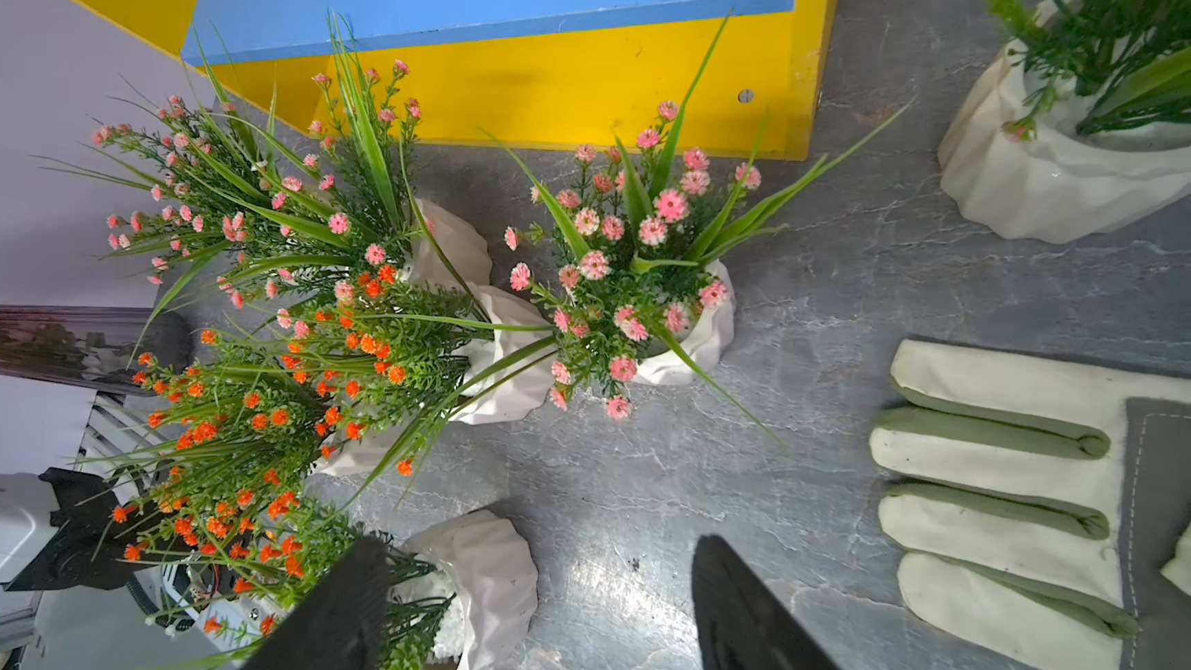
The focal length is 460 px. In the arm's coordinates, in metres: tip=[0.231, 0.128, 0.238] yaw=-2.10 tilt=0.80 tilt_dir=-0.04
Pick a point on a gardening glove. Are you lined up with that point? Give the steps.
Gardening glove: pixel (1033, 513)
Going straight down, the gripper lands at: (692, 467)
Error right in the picture ≈ 0.154 m
Error up in the picture ≈ -0.010 m
Picture right, in the arm's axes = (cos(yaw), sin(yaw)) = (cos(-2.10), sin(-2.10)) = (-0.505, -0.863)
Picture up, in the arm's axes = (-sin(yaw), cos(yaw)) = (0.863, -0.505)
Move = error right * picture right + error up * picture up = 0.154 * (-0.505, -0.863) + (-0.010) * (0.863, -0.505) = (-0.086, -0.128) m
New position = tip + move = (0.231, 0.128) + (-0.086, -0.128) = (0.145, 0.000) m
Distance to move = sqrt((-0.086)^2 + (-0.128)^2) = 0.154 m
Lined up (within 0.02 m)? 0.154 >= 0.02, so no
